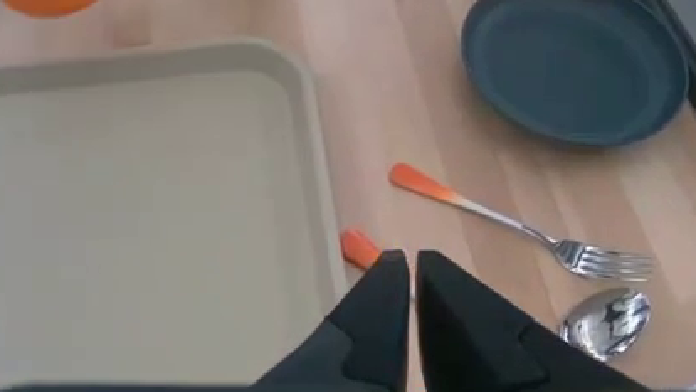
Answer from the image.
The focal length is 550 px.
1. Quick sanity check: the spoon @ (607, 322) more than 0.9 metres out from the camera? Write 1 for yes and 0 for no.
0
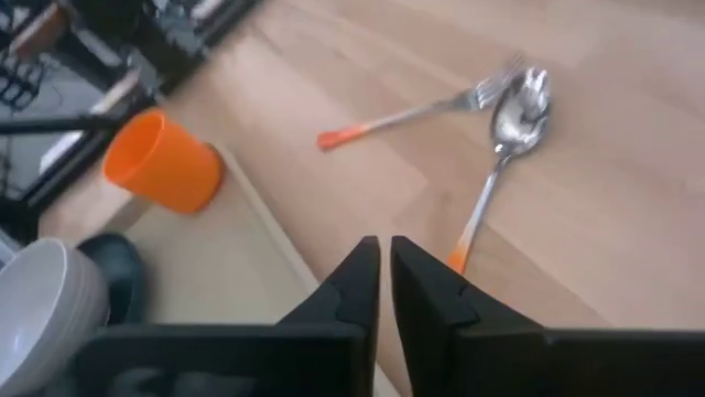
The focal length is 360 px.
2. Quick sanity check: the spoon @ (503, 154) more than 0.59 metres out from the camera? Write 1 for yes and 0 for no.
0
